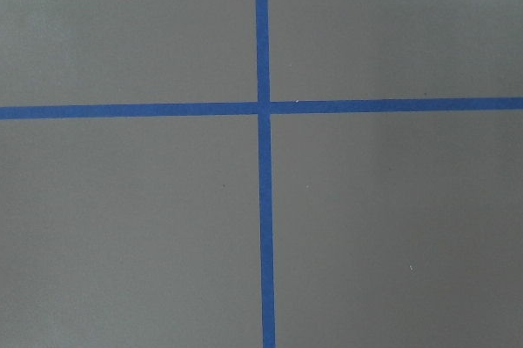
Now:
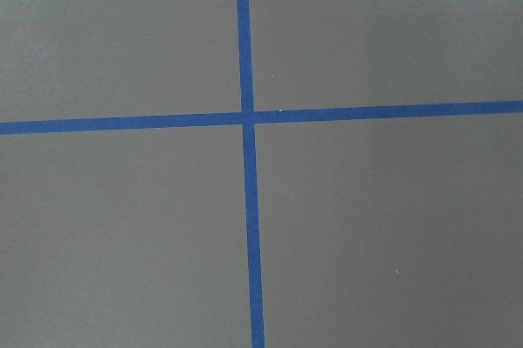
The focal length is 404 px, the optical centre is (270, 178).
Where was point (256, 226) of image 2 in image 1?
[269, 218]
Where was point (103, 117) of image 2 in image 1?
[117, 104]
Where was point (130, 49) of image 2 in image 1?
[146, 35]
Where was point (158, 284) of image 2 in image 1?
[169, 274]
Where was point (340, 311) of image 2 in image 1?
[352, 306]
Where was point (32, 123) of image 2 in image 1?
[45, 108]
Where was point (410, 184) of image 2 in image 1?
[427, 179]
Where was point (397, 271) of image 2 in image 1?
[411, 268]
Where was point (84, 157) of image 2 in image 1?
[97, 144]
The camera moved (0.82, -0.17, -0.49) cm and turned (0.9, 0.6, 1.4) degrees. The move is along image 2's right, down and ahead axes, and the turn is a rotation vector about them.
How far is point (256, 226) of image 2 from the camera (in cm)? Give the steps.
Match in image 1: (269, 218)
Lens distortion: small
With the camera's turn undone = (269, 218) rotated by (-0.9, -0.6, -1.4) degrees = (266, 224)
Shift in x = 266 − 256 = 10 px
Pixels from centre = 266 − 270 = -4 px
Depth = (focal length × move right − pixels from centre × move ahead) ÷ shift = (404 × 0.82 − (-4) × (-0.49)) ÷ 10 = (331.28 − 1.96) ÷ 10 = 329.32 ÷ 10 = 32.9 cm
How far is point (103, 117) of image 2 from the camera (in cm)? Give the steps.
Match in image 1: (117, 104)
Lens distortion: small
With the camera's turn undone = (117, 104) rotated by (-0.9, -0.6, -1.4) degrees = (111, 114)
Shift in x = 111 − 103 = 8 px, too small to triangulate
Estimated depth ≈ 33.0 cm
